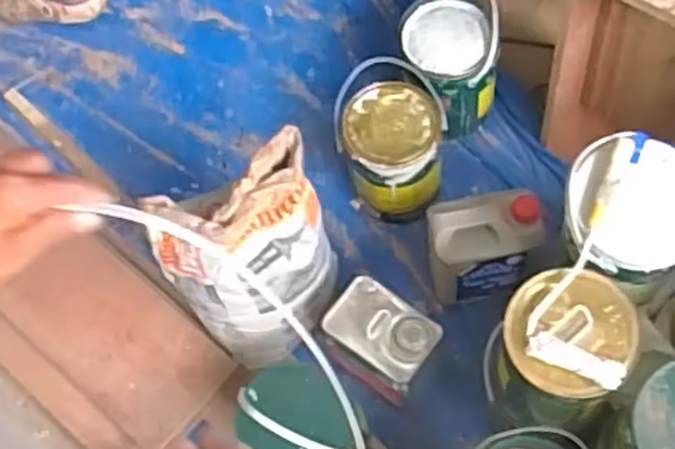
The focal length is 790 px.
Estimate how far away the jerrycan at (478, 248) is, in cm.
142.3
